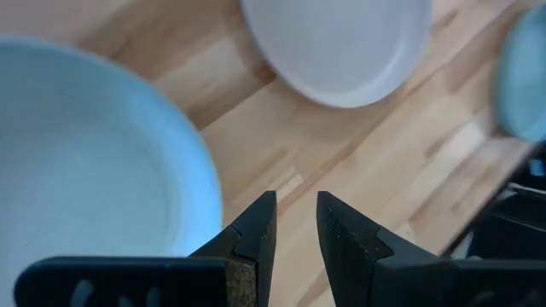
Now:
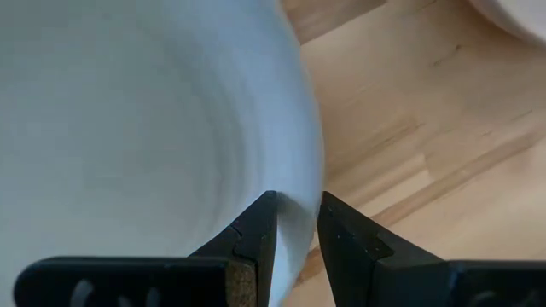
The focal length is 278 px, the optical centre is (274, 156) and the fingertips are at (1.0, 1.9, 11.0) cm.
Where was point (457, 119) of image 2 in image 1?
[309, 144]
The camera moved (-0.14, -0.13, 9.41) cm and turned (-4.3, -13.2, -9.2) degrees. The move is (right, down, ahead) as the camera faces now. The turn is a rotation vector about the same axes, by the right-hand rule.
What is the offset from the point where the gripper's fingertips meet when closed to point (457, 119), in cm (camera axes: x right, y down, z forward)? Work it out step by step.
In image 1: (309, 144)
Lens distortion: small
Without the rotation = (309, 144) rotated by (4.3, 13.2, 9.2) degrees = (381, 133)
Shift in x = 381 - 457 = -76 px
Pixels from centre = 381 - 274 = 107 px
Depth = (focal length · move right - pixels from centre · move ahead) / shift = (278 · (-0.14) - 107 · 9.41) / (-76) = (-38.92 - 1006.87) / (-76) = -1045.79 / (-76) = 13.8 cm
Right of the camera = (x - centre x) · depth / focal length = (457 - 274) · 13.8 / 278 = 9.1 cm
Down from the camera = (y - centre y) · depth / focal length = (119 - 156) · 13.8 / 278 = -1.8 cm
Offset = (right, down, depth) - fingertips = (9.1, -1.8, 13.8) - (1.0, 1.9, 11.0) = (8.1, -3.7, 2.8) cm
Between the fingers? no
